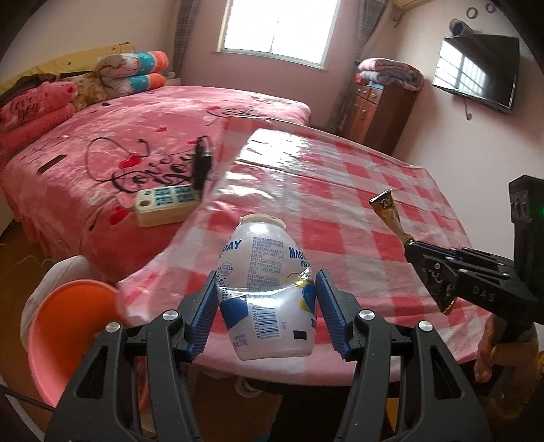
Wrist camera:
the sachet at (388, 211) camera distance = 19.7 centimeters
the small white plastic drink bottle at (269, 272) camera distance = 11.2 centimeters
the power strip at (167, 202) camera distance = 33.3 centimeters
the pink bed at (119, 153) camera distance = 52.2 centimeters
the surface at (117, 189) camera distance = 38.6 centimeters
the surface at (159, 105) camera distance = 93.6 centimeters
